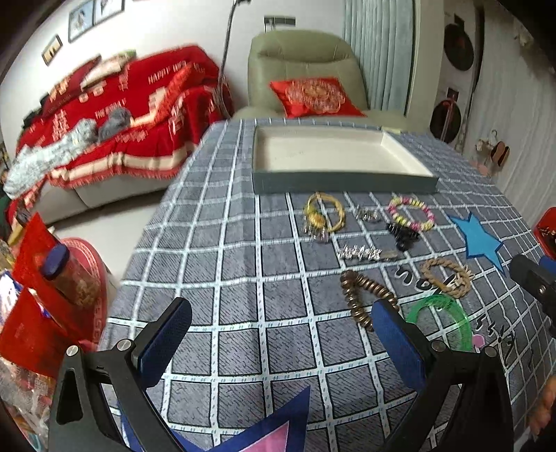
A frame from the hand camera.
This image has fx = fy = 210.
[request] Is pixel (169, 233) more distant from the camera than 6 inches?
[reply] yes
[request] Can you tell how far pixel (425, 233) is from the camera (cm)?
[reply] That's 22.4 centimeters.
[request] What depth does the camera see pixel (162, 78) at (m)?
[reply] I'd estimate 1.019 meters.
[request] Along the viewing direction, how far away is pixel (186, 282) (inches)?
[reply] Close to 7.3 inches.
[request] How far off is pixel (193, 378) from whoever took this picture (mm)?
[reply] Looks like 124 millimeters.
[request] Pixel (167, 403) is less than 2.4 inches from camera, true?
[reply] no
